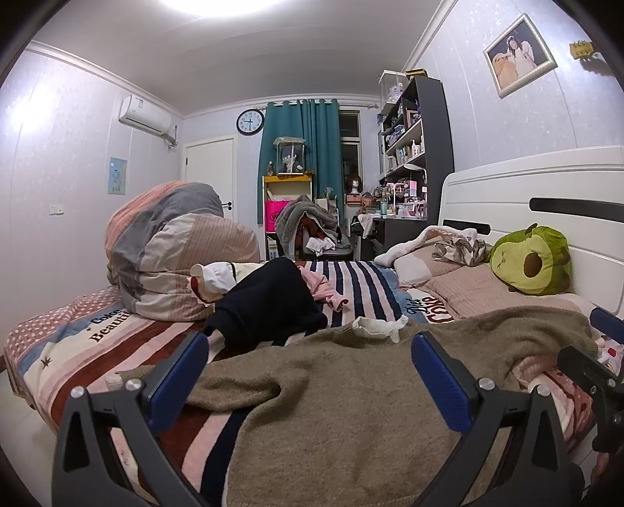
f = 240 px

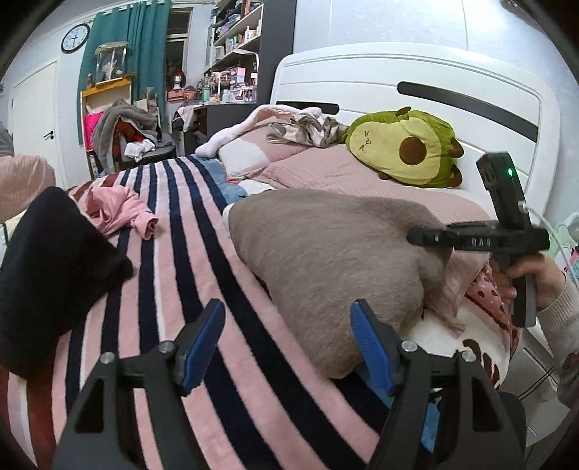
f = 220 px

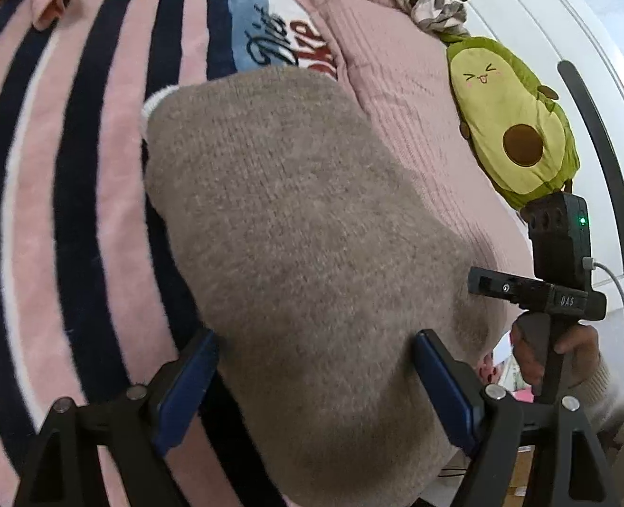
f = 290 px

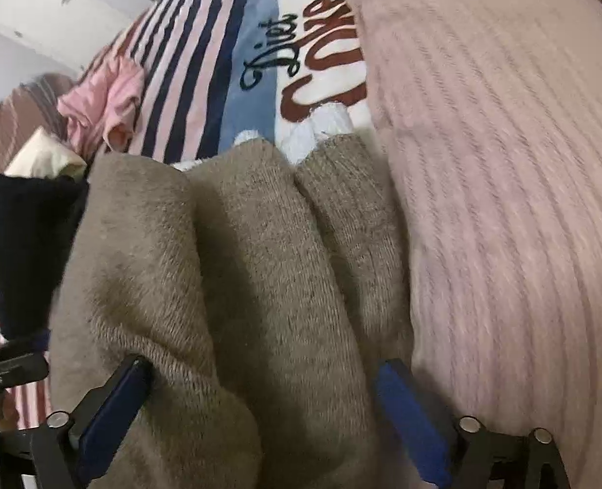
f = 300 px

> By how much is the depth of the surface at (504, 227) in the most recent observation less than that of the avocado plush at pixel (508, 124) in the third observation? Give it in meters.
0.315 metres
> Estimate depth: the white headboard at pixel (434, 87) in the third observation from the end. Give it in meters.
0.482 metres
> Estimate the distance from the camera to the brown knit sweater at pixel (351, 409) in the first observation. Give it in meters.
0.304 metres
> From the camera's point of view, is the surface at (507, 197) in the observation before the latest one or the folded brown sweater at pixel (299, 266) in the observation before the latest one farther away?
the surface at (507, 197) in the observation before the latest one
